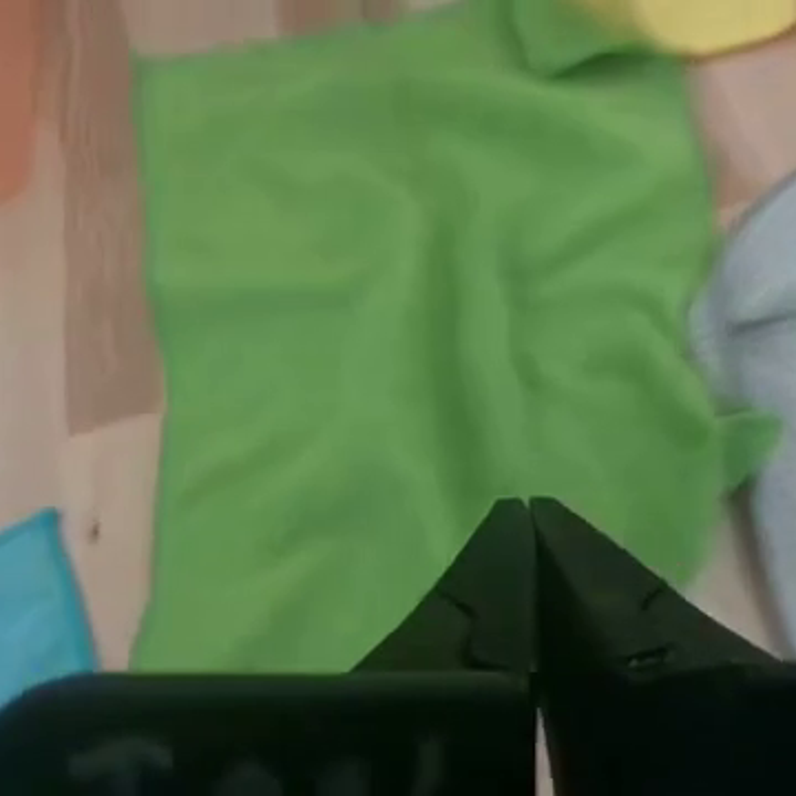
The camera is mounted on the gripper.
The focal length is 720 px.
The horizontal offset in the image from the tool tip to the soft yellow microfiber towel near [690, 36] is 118 mm to the right.
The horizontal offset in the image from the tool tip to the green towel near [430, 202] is 20 mm to the left.
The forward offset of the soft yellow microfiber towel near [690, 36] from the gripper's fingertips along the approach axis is 329 mm.
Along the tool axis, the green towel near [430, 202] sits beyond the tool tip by 272 mm.
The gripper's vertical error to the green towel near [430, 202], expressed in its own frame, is 23 mm up.
